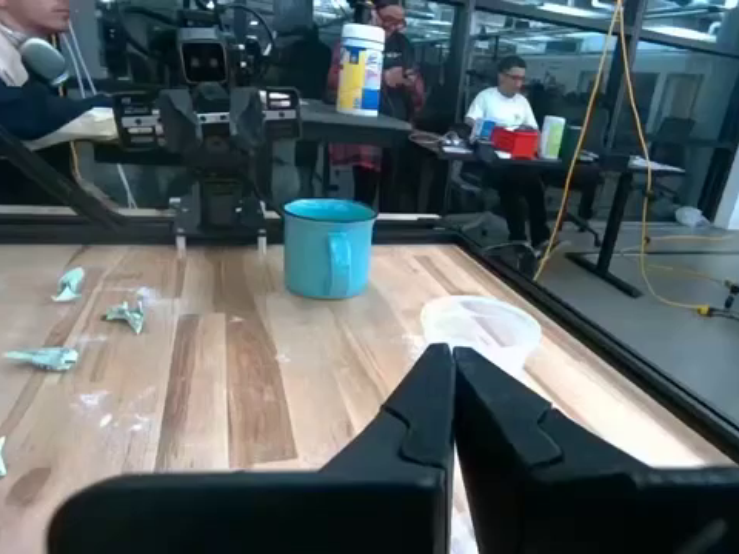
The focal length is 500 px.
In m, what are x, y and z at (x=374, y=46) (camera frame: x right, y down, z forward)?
(0.016, -0.588, 1.276)

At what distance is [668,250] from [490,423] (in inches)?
170.24

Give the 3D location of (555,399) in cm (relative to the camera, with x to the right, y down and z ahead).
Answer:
(16.2, 10.7, 42.2)

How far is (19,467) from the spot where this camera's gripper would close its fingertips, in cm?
32.6

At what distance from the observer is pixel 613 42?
346.4 centimetres

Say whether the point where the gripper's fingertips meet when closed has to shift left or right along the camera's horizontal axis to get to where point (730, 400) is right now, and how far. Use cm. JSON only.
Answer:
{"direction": "right", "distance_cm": 141.1}

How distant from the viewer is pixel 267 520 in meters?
0.04

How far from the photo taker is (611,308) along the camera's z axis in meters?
2.63

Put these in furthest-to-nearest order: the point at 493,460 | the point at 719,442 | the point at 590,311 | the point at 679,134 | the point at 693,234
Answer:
the point at 693,234 → the point at 679,134 → the point at 590,311 → the point at 719,442 → the point at 493,460

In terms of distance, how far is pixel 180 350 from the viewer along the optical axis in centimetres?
45.6

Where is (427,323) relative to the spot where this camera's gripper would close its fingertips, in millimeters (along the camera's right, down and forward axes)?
(32, 22, 327)

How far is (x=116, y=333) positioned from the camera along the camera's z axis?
1.564 feet

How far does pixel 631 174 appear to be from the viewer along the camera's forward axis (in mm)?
2838

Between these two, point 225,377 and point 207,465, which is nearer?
point 207,465

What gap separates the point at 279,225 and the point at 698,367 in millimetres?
2128

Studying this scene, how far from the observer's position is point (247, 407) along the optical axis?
387 millimetres

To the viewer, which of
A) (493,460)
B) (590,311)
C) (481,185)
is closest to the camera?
(493,460)

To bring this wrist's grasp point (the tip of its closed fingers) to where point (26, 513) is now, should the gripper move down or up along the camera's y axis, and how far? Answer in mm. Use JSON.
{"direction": "down", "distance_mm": 111}

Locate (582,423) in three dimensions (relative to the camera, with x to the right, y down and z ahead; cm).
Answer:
(17.4, 12.0, 39.2)

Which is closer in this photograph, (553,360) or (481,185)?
(553,360)

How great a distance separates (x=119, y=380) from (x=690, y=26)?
470.1cm

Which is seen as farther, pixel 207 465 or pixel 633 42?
pixel 633 42

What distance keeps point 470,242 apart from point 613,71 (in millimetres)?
3430

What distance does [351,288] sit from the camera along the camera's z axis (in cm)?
58.6

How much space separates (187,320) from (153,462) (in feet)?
0.66

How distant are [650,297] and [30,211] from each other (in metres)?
2.97

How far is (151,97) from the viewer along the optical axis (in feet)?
1.71
